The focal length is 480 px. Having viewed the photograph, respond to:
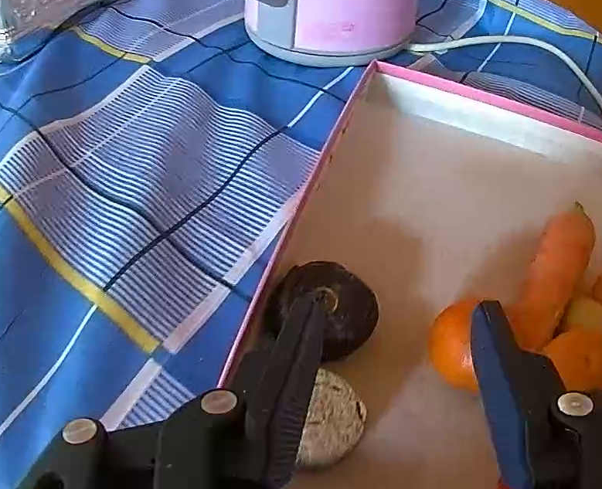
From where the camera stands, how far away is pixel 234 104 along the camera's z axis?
300mm

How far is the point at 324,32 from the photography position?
12.22 inches

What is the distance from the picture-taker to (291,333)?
4.20 inches

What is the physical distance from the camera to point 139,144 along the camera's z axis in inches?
10.65

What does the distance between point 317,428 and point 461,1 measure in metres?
0.443

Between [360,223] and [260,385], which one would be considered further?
[360,223]

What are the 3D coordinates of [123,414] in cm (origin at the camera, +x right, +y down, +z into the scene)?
(-7.2, 6.7, 17.0)

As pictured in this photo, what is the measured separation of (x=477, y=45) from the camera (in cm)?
36.9

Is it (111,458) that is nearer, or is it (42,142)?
(111,458)

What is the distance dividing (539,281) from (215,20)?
1.094ft

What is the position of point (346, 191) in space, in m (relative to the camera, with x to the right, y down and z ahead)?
(0.024, -0.028, 0.248)

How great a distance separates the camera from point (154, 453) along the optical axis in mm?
79

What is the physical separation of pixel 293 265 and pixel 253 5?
0.734ft

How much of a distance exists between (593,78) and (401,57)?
0.655ft

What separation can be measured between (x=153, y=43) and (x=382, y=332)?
29.3cm

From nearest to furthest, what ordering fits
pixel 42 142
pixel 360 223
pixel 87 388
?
pixel 87 388 < pixel 360 223 < pixel 42 142

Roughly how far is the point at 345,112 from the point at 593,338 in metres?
0.170

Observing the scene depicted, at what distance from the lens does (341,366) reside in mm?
190

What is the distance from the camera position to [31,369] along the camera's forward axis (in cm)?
17.8

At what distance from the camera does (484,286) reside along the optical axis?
8.60 inches

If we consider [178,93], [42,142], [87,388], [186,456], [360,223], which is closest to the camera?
[186,456]

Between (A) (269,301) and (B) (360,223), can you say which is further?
(B) (360,223)

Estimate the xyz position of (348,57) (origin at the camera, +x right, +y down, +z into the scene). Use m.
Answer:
(0.032, -0.135, 0.325)
